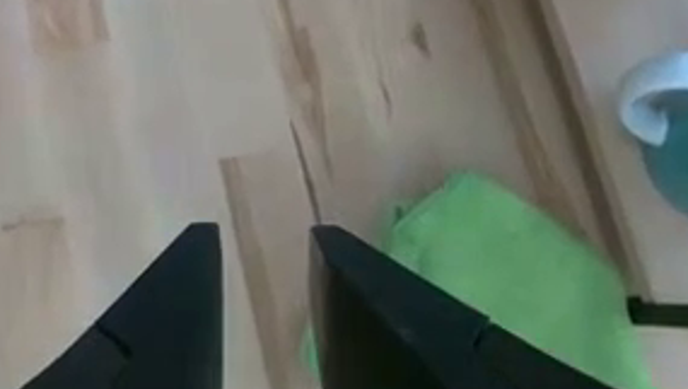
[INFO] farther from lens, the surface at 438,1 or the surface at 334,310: the surface at 438,1
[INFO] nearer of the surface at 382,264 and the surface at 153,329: the surface at 153,329
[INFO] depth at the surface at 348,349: 3.7 in
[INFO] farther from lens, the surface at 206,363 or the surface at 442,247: the surface at 442,247
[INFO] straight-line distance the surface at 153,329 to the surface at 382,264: 1.3 in
